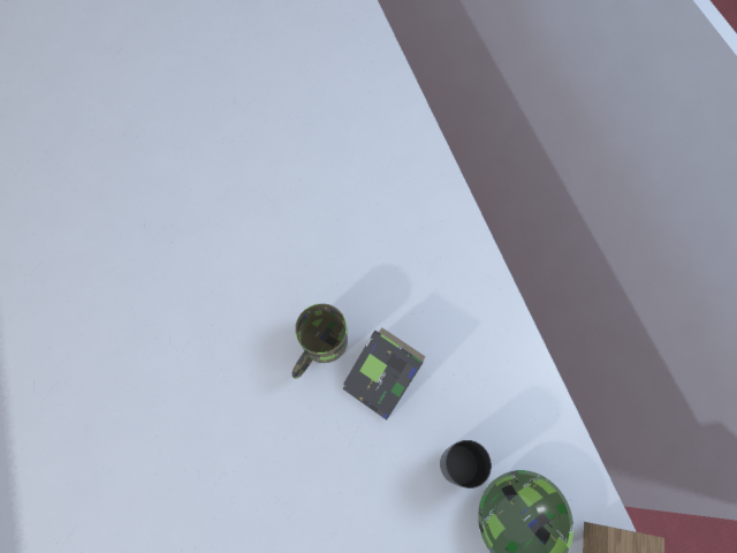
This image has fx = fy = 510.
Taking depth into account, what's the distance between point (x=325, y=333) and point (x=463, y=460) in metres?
about 0.28 m

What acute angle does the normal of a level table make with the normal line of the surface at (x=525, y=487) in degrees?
about 44°

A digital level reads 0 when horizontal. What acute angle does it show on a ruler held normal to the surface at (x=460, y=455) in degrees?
about 90°

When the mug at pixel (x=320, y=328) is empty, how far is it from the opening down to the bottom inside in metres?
about 0.07 m

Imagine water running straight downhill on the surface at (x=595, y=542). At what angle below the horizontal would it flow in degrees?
about 90°

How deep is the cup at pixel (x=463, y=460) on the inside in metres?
about 0.08 m

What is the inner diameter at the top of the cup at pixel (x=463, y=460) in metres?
about 0.06 m

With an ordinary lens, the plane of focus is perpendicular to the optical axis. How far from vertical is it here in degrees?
about 69°

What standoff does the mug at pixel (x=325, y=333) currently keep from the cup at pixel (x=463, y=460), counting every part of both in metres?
about 0.21 m

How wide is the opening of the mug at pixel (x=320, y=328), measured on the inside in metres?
about 0.07 m

